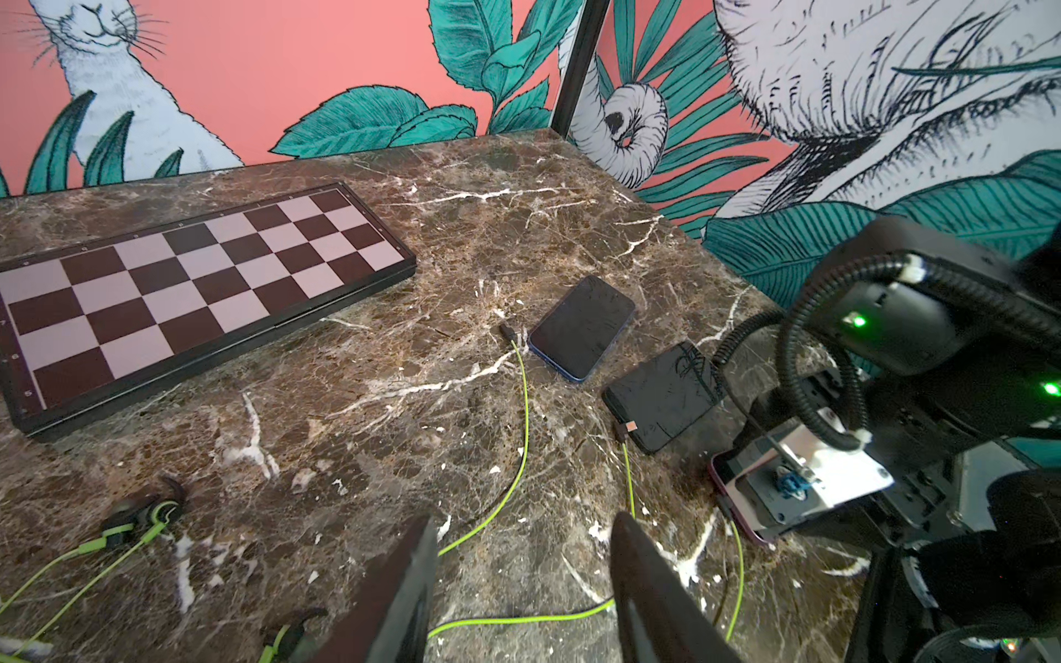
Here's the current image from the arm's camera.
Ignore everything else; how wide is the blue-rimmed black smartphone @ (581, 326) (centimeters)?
To grasp the blue-rimmed black smartphone @ (581, 326), the gripper must open about 7.3cm.

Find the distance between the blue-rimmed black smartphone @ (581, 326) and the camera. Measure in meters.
Measured from the camera, the blue-rimmed black smartphone @ (581, 326) is 0.412m away.

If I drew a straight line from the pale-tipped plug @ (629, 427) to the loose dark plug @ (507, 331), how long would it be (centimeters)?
The pale-tipped plug @ (629, 427) and the loose dark plug @ (507, 331) sit about 14.6cm from each other.

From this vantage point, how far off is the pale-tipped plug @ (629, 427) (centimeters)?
The pale-tipped plug @ (629, 427) lies at roughly 34.1cm from the camera.

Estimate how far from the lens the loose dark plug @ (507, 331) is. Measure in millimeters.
Relative to the camera, the loose dark plug @ (507, 331) sits at a depth of 384mm.

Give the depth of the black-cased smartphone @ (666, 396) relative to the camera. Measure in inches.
From where the picture was taken, the black-cased smartphone @ (666, 396) is about 15.0in away.

